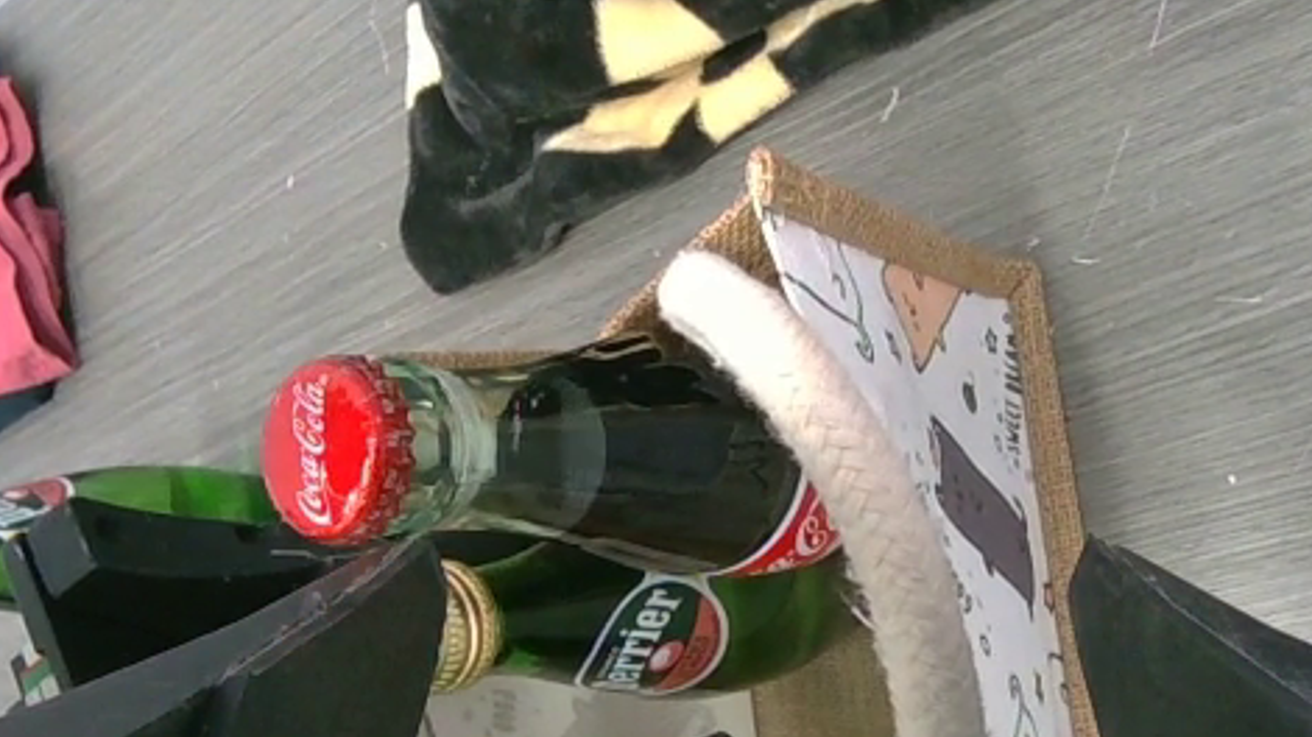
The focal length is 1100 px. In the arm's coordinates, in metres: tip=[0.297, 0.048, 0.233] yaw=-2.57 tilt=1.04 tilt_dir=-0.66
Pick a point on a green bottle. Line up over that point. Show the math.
Green bottle: at (565, 615)
Where the gripper would land: (1114, 537)
Error right in the picture ≈ -0.087 m
Error up in the picture ≈ -0.015 m
Picture right, in the arm's axes = (cos(yaw), sin(yaw)) = (cos(-2.57), sin(-2.57)) = (-0.841, -0.541)
Picture up, in the arm's axes = (-sin(yaw), cos(yaw)) = (0.541, -0.841)
Move = error right × picture right + error up × picture up = -0.087 × (-0.841, -0.541) + (-0.015) × (0.541, -0.841) = (0.065, 0.060) m
Goal = tip + move = (0.297, 0.048) + (0.065, 0.060) = (0.362, 0.108) m
Distance to move = √(0.065² + 0.060²) = 0.088 m
Already lined up (within 0.02 m)? 0.088 ≥ 0.02, so no
